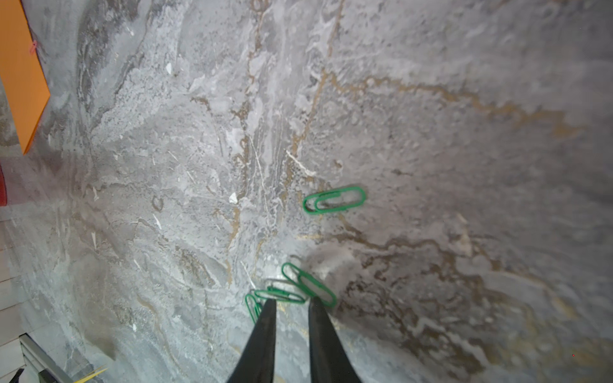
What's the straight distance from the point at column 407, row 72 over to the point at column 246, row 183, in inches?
3.3
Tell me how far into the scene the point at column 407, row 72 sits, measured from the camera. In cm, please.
7.3
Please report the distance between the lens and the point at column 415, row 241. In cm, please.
7.8
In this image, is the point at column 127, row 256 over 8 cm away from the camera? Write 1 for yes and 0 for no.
1
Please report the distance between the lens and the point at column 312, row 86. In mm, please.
90
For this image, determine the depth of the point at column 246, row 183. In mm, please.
114
